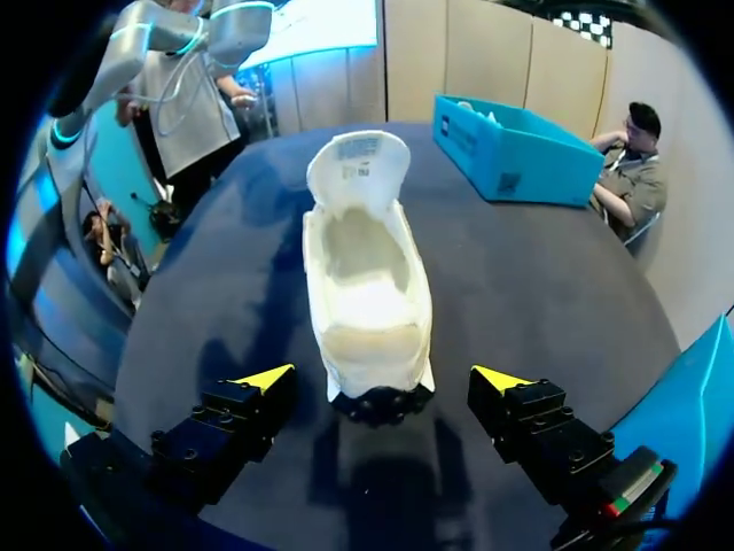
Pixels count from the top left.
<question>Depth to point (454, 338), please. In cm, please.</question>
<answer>approx. 23.4cm</answer>
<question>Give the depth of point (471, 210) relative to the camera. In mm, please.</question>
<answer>approx. 372mm</answer>
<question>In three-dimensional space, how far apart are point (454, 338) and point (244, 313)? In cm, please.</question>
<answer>approx. 24.1cm</answer>
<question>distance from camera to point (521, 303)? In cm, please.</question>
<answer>approx. 25.5cm</answer>
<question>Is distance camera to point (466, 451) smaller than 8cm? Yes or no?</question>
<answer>no</answer>
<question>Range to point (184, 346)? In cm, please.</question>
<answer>approx. 22.4cm</answer>
